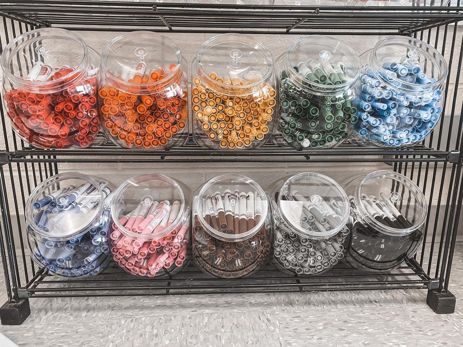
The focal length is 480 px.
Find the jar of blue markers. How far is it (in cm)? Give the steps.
Location: (399, 92)
Edge pixels: (382, 146), (417, 40)
Size in pixels = sqrt((417 - 382)^2 + (146 - 40)^2) = 112 px
Physical size ≈ 18.7 cm
Depth = focal length * physical size / size in pixels = 480 * 18.7 / 112 = 80.1 cm
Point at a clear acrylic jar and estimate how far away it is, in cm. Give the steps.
Location: (143, 91)
Edge pixels: (137, 31), (150, 148)
Size in pixels = sqrt((150 - 137)^2 + (148 - 31)^2) = 118 px
Physical size ≈ 18.9 cm
Depth = focal length * physical size / size in pixels = 480 * 18.9 / 118 = 76.9 cm
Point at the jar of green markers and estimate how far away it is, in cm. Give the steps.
Location: (317, 92)
Edge pixels: (310, 148), (323, 36)
Size in pixels = sqrt((323 - 310)^2 + (148 - 36)^2) = 113 px
Physical size ≈ 18.7 cm
Depth = focal length * physical size / size in pixels = 480 * 18.7 / 113 = 79.4 cm
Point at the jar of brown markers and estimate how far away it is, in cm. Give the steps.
Location: (230, 227)
Edge pixels: (230, 277), (231, 174)
Size in pixels = sqrt((231 - 230)^2 + (277 - 174)^2) = 103 px
Physical size ≈ 18.1 cm
Depth = focal length * physical size / size in pixels = 480 * 18.1 / 103 = 84.3 cm
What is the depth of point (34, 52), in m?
0.818
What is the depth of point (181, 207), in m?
0.864
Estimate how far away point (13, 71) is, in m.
0.761
